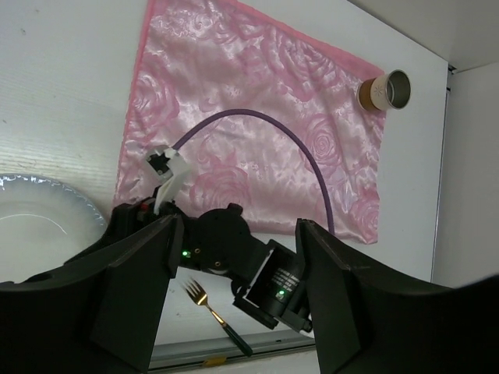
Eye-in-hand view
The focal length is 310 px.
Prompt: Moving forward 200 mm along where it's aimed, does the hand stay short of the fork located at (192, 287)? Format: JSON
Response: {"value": false}

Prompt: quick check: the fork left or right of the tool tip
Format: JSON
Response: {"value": "left"}

